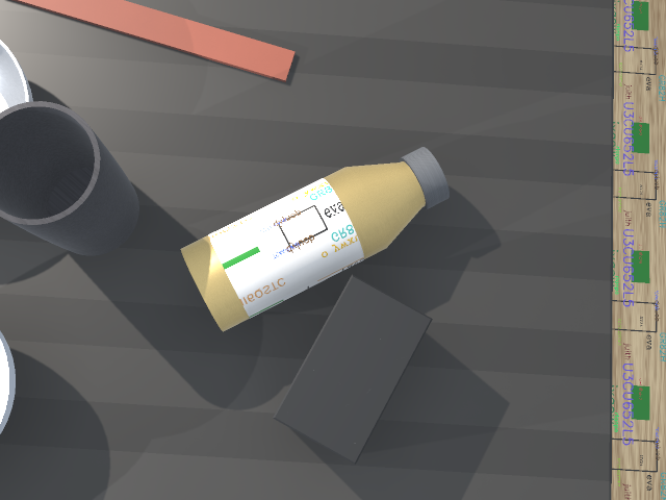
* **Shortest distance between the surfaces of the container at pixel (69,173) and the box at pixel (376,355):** 11.3 centimeters
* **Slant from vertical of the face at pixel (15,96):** 47 degrees
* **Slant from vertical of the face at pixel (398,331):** 90 degrees
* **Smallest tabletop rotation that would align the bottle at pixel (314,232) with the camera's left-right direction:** 27 degrees
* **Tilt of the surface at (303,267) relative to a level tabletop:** 41 degrees
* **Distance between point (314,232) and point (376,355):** 6.5 centimeters
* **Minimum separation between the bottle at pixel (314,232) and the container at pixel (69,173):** 3.2 centimeters
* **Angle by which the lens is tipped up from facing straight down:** 10 degrees
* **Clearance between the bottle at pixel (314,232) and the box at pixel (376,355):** 0.6 centimeters
